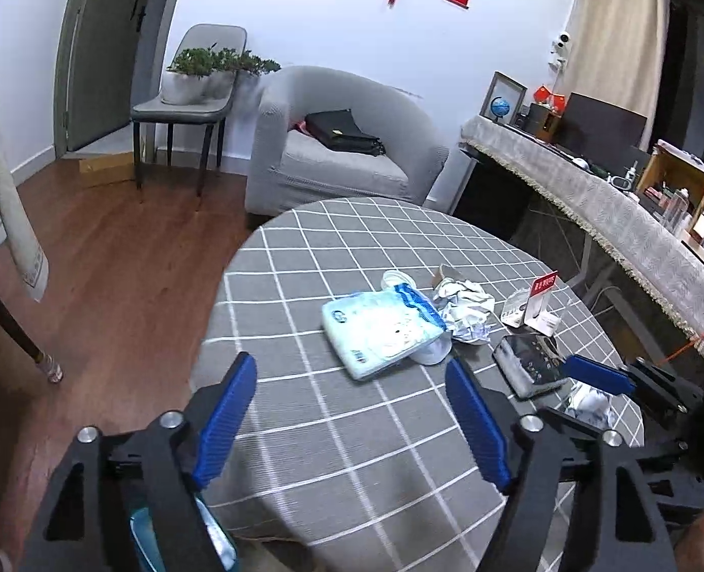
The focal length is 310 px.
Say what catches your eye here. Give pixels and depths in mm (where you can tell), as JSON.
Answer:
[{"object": "long covered counter", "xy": [596, 210], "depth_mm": 776}, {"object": "grey armchair", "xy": [342, 154], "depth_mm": 1133}, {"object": "blue bin", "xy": [147, 539]}, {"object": "red-and-clear package", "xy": [535, 301]}, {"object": "dark packet", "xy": [530, 364], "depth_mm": 215}, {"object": "grey checked cloth", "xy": [352, 448], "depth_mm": 156}]

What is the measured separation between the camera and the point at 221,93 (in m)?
1.16

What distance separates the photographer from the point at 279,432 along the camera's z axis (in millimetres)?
152

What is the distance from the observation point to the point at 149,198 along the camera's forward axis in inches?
46.70

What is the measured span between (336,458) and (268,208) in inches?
42.27

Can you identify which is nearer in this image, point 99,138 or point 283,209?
point 283,209

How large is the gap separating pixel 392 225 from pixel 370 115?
1184 mm

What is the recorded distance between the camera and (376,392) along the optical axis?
0.627 feet

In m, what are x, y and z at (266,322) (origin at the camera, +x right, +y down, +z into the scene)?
(-0.058, 0.025, 0.208)

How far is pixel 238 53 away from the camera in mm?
1102

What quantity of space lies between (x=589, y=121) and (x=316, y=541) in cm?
189.7

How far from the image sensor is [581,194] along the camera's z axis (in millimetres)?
836

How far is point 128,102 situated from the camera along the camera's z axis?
1.82 meters

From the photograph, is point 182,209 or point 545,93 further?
point 545,93

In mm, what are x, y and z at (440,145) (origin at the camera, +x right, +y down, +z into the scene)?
(325, -512, 1025)

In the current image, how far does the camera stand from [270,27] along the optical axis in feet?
3.62

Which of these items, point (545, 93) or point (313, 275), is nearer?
point (313, 275)

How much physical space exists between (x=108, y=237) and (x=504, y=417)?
1308 mm
